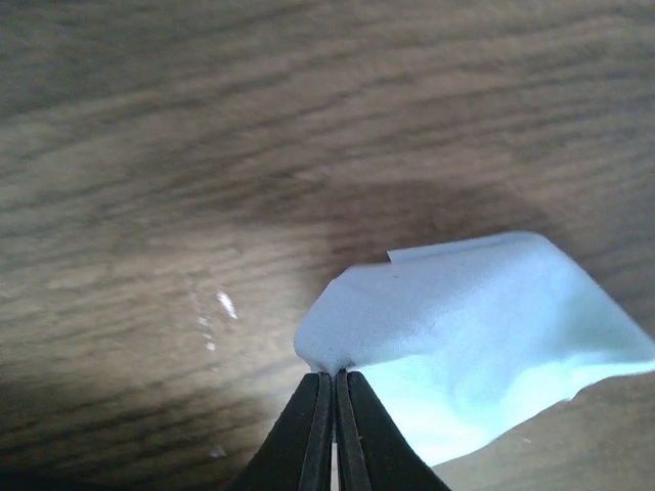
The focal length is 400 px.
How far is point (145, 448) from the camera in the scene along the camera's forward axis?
15.8 centimetres

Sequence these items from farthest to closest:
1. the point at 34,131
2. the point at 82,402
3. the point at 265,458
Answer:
the point at 82,402 → the point at 34,131 → the point at 265,458

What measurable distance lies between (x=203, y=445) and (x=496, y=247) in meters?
0.138

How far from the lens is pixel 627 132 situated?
5.80 inches

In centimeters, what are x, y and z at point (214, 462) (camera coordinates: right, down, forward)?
(-4.8, 8.8, 16.3)

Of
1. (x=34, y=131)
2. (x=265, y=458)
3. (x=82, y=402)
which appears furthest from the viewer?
(x=82, y=402)

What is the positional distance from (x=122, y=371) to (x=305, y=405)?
0.352 feet

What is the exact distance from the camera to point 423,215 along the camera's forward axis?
14.7 cm

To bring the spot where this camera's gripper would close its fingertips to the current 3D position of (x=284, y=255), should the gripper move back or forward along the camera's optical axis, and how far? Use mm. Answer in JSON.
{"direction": "forward", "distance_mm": 50}

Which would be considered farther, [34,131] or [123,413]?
[123,413]

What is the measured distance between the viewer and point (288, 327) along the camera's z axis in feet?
0.498

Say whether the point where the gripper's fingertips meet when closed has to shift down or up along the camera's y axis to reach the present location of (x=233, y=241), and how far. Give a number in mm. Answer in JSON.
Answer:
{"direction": "up", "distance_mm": 37}

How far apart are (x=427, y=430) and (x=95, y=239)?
142 mm

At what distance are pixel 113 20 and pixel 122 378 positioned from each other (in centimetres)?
12.2

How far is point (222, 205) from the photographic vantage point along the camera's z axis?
0.138 meters

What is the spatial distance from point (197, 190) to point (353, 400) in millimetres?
92

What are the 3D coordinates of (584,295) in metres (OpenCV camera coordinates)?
(0.100, 0.018, 0.156)

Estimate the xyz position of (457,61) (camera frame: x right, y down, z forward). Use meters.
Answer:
(0.043, -0.063, 0.135)

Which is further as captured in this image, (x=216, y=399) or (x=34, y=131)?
(x=216, y=399)

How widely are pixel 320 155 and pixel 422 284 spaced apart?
5.7 cm

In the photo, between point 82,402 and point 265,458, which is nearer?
point 265,458

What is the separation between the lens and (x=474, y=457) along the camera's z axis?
0.177 m

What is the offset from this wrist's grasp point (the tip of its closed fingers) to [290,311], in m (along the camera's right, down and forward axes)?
(-0.016, -0.011, 0.055)

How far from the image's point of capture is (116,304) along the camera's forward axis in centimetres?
14.2

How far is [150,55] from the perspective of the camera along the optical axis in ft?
0.407

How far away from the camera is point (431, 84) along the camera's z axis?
0.445 ft

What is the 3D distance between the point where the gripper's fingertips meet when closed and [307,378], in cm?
1.2
